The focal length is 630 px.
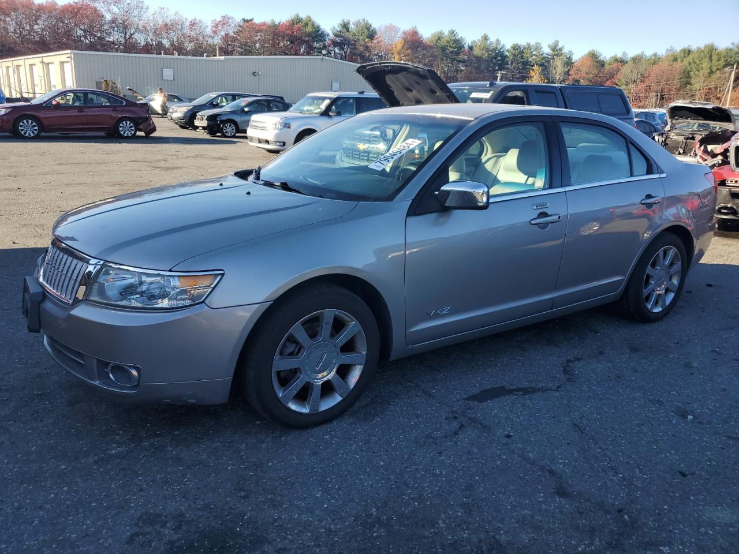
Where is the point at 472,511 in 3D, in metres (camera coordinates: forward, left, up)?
(2.66, -0.44, -1.00)

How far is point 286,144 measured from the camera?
613 inches

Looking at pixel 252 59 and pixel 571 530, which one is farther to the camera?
pixel 252 59

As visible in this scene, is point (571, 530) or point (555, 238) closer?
point (571, 530)

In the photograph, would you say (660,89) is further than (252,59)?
Yes

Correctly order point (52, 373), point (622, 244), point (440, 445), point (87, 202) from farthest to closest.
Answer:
point (87, 202)
point (622, 244)
point (52, 373)
point (440, 445)

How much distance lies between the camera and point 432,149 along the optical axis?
3.71 metres

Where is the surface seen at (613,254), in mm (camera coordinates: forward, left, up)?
(4457, -1739, 163)

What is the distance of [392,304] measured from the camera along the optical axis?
3402 mm

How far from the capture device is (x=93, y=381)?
2.92 meters

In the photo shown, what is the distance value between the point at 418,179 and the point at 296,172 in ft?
3.02

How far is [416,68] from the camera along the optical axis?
6.22 meters

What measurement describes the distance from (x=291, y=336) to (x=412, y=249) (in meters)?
0.82

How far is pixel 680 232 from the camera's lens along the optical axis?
16.3 ft

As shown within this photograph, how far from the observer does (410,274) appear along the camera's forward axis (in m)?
3.42

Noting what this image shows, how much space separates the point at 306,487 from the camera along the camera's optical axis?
109 inches

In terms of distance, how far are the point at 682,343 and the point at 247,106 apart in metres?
20.1

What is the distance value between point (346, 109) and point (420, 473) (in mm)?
14588

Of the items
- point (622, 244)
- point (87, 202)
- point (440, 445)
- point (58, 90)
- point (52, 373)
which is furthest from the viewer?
point (58, 90)

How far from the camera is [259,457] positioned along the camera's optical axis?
299 cm

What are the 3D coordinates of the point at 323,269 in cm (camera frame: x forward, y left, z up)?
(307, 23, 4)

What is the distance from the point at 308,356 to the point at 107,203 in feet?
5.17

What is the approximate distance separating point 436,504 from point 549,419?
3.43 feet
